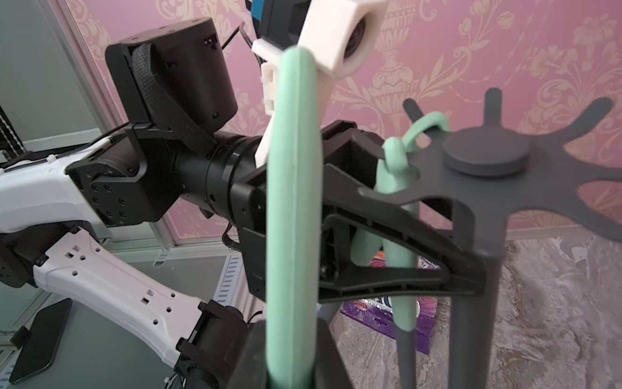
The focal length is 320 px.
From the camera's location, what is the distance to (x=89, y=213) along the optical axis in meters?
0.254

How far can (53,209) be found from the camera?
275 millimetres

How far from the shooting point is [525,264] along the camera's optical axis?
0.560 metres

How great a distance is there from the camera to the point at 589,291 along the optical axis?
1.670ft

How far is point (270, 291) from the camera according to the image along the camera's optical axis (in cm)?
7.1

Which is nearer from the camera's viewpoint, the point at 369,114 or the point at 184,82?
the point at 184,82

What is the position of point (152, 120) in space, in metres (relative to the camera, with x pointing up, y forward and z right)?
(0.045, 0.195, -0.103)

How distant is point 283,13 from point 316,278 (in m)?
0.105

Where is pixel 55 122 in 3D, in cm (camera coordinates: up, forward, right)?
(15.0, 65.3, -57.2)

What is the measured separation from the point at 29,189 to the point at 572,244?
2.473 feet

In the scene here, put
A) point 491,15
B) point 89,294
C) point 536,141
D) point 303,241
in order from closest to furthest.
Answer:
point 303,241
point 536,141
point 89,294
point 491,15

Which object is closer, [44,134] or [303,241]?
[303,241]

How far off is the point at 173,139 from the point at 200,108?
0.028 meters

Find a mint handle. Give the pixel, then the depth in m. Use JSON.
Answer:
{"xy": [291, 198], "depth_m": 0.064}

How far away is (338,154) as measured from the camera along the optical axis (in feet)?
0.558

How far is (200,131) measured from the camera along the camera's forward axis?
0.192 meters

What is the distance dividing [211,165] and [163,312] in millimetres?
259

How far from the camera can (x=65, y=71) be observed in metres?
0.576
